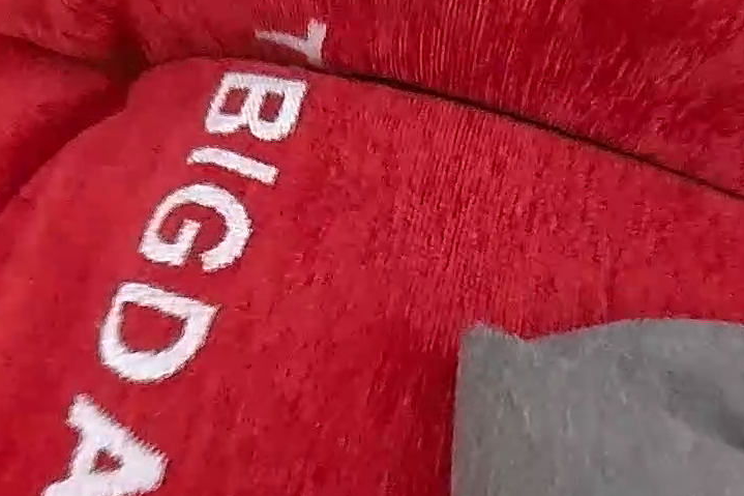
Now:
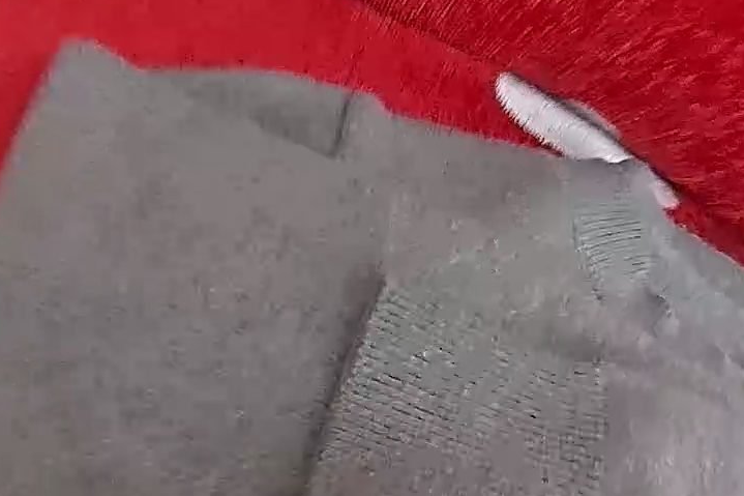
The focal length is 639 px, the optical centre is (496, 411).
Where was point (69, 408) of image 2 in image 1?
out of view
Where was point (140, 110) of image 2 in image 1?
[569, 421]
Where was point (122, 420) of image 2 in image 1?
out of view
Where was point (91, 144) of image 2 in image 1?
[532, 486]
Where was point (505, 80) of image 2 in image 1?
out of view
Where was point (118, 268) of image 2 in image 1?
out of view
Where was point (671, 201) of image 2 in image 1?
out of view
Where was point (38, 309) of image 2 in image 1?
out of view
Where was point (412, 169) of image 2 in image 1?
out of view
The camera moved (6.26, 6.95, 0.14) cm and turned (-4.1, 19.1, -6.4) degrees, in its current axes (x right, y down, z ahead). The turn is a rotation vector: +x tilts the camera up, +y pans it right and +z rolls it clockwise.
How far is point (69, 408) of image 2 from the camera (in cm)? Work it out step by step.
Match in image 1: out of view, so can't triangulate
Estimated depth ≈ 10.7 cm
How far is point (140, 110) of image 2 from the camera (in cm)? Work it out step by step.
Match in image 1: (569, 421)
Lens distortion: too large to triangulate
Estimated depth ≈ 13.3 cm
